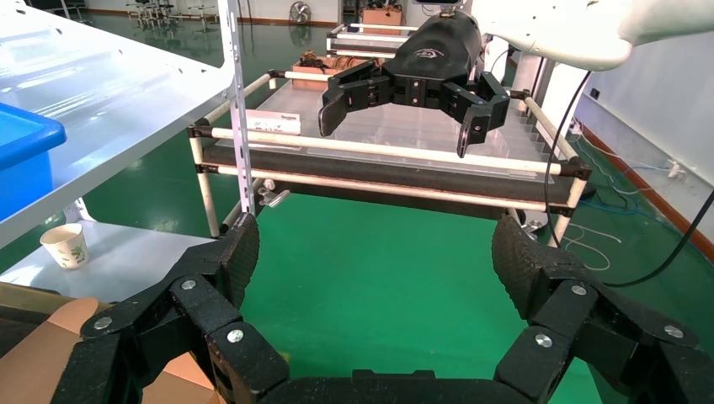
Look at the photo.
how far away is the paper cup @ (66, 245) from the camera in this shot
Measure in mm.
765 millimetres
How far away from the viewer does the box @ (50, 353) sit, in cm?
41.5 centimetres
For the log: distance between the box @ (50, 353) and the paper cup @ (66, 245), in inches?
17.6 inches
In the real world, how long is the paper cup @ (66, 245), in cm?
9.5 centimetres
